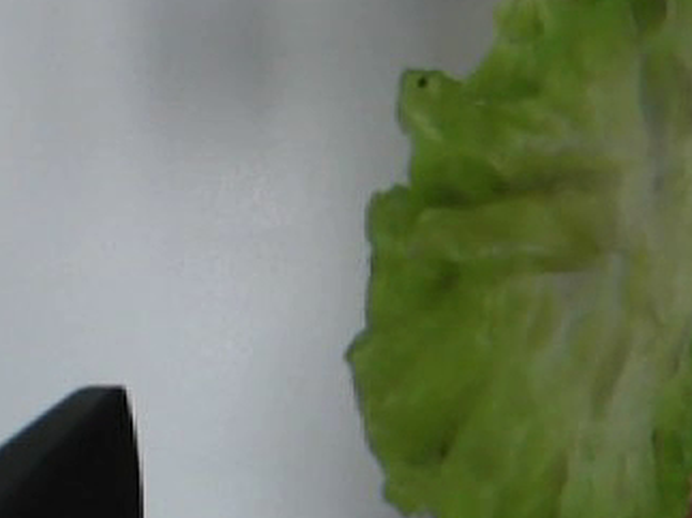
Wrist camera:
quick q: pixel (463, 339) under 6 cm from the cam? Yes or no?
No
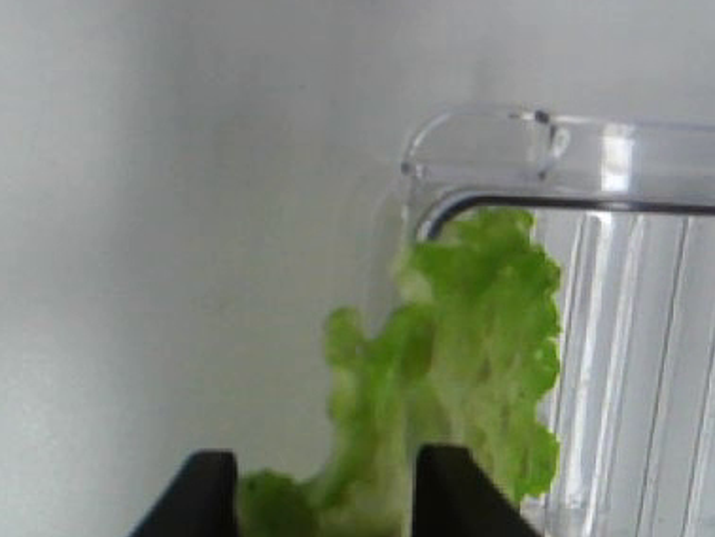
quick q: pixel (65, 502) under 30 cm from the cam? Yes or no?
Yes
